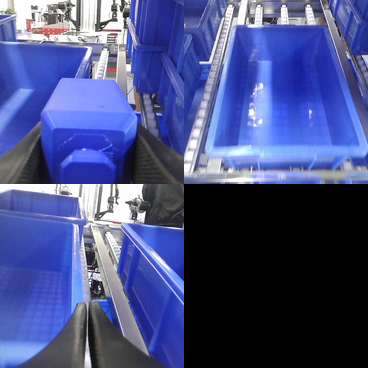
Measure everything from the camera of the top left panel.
- measured depth of the open bin at (18, 76) (inches): 26.9
- farther from viewpoint the faceted knob at (87, 168) vs the surface at (170, 113): surface at (170, 113)
- depth order the surface at (68, 85) vs the block at (88, 111) - farther: surface at (68, 85)
- how much farther the roller rail at (101, 63) is than the surface at (72, 148) (inches): 34.0
- deeper object, the surface at (83, 62) vs the surface at (28, 101): surface at (28, 101)
- farther item, the surface at (34, 44) vs the surface at (51, 143): surface at (34, 44)
- Euclidean the surface at (83, 62)–the open bin at (18, 76) (inches): 11.4
